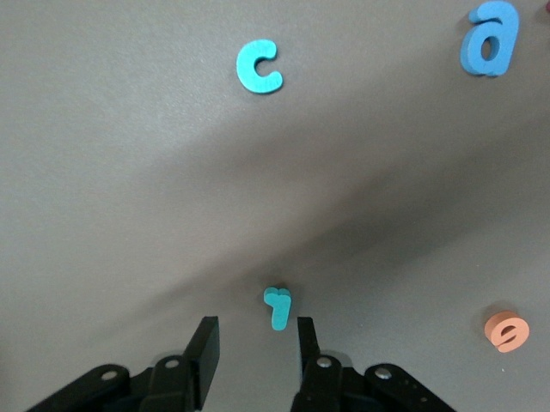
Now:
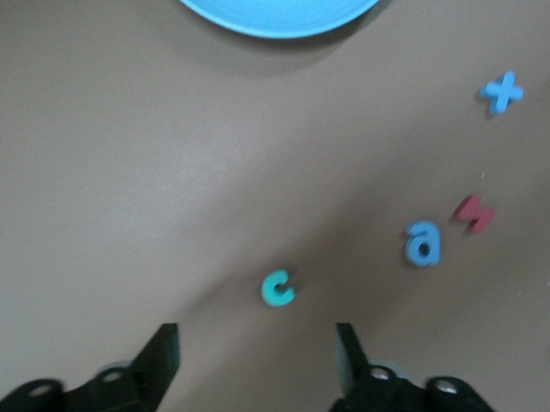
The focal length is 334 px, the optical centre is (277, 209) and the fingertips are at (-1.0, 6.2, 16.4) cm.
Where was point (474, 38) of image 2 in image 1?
out of view
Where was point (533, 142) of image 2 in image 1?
out of view
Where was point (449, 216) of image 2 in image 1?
[537, 10]
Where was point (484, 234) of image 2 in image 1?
out of view
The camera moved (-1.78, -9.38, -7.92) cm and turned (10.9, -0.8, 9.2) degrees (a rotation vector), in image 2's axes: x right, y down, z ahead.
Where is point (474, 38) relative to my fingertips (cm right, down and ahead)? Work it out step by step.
In image 1: out of view, so can't triangulate
Estimated depth ≈ 25.1 cm
Right of the camera ≈ 15.0 cm
Down from the camera ≈ -13.1 cm
From the fingertips = (right, down, depth) − fingertips = (15.0, -13.1, 25.1) − (-1.0, 6.2, 16.4) = (16.0, -19.3, 8.7) cm
Between the fingers? no
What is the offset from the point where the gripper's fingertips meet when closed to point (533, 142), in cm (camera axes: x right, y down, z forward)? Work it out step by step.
In image 1: out of view, so can't triangulate
Estimated depth ≈ 26.1 cm
Right of the camera ≈ 20.2 cm
Down from the camera ≈ -5.4 cm
From the fingertips = (right, down, depth) − fingertips = (20.2, -5.4, 26.1) − (-1.0, 6.2, 16.4) = (21.2, -11.6, 9.7) cm
Between the fingers? no
